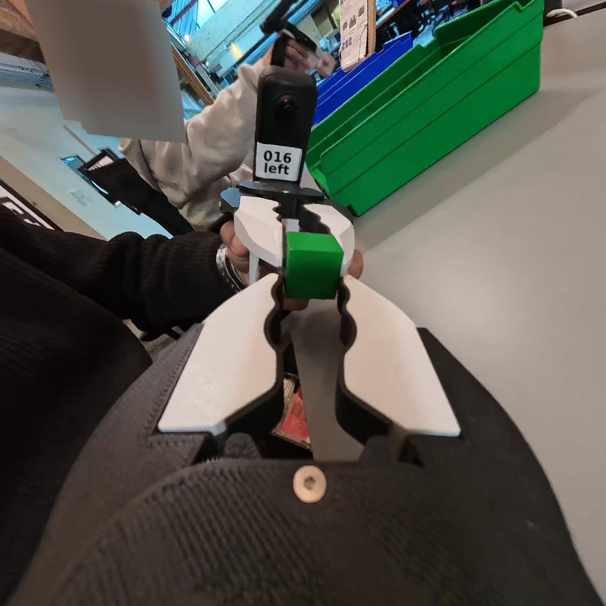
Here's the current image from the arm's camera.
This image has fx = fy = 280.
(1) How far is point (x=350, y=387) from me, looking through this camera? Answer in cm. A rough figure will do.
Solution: 7 centimeters
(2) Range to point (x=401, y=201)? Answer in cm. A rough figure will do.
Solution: 35 centimeters
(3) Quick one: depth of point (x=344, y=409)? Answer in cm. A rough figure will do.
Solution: 8 centimeters
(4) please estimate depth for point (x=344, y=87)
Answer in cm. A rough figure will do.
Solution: 69 centimeters
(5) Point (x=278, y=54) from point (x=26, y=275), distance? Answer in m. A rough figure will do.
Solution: 0.61 meters
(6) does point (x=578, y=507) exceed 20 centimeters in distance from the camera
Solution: nope
